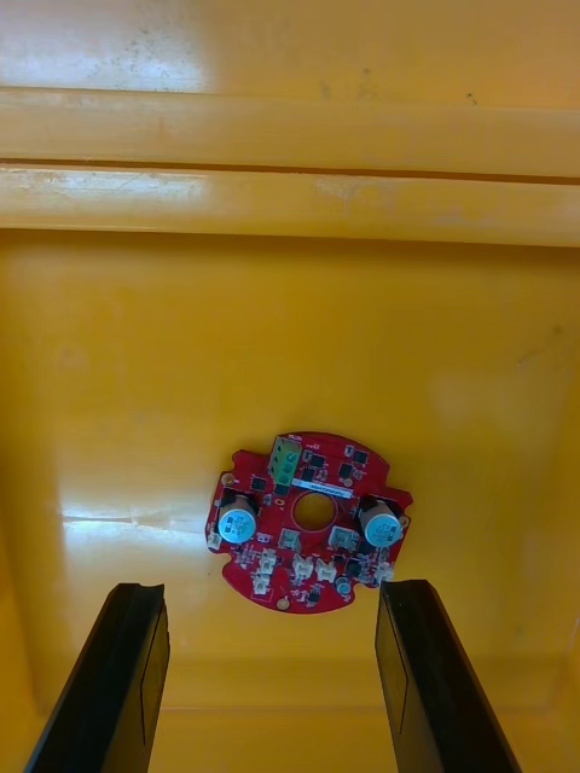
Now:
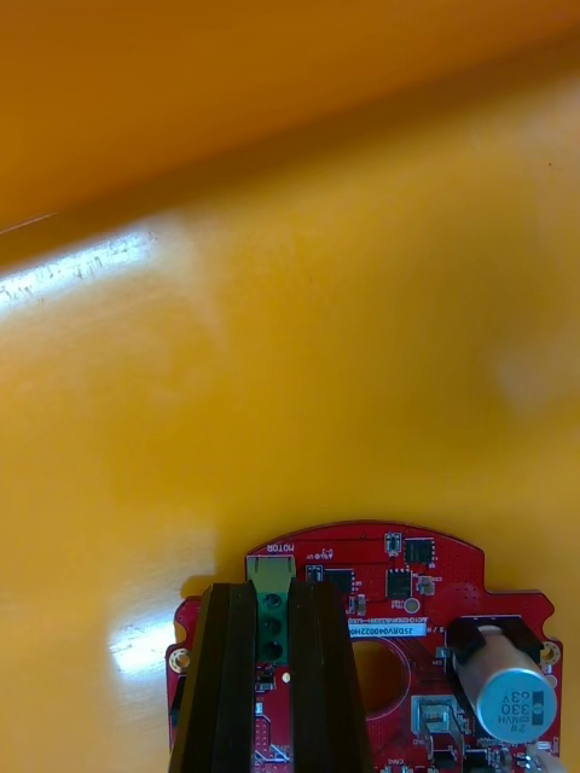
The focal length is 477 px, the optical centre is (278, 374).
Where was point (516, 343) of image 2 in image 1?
[438, 371]
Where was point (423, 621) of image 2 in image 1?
[351, 491]
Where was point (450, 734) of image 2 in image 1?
[345, 548]
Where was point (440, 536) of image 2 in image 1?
[372, 453]
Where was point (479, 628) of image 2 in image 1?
[376, 500]
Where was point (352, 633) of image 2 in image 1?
[315, 488]
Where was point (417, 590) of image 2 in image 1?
[353, 475]
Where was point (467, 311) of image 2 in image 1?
[421, 349]
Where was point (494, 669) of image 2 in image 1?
[378, 513]
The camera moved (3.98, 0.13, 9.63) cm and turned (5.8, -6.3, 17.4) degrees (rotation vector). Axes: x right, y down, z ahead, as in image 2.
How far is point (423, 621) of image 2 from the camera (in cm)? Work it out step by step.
Match in image 1: (351, 491)
Lens distortion: small
With the camera's turn undone = (351, 491) rotated by (-5.8, 6.3, -17.4) degrees = (449, 510)
Shift in y = 510 - 621 = -111 px
Pixels from centre = 510 - 374 = 136 px
Depth = (focal length · move down - pixels from centre · move ahead) / shift = (477 · 0.13 - 136 · 9.63) / (-111) = (62.01 - 1309.68) / (-111) = -1247.67 / (-111) = 11.2 cm
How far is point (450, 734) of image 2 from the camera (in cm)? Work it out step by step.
Match in image 1: (345, 548)
Lens distortion: too large to triangulate
Depth ≈ 10.9 cm
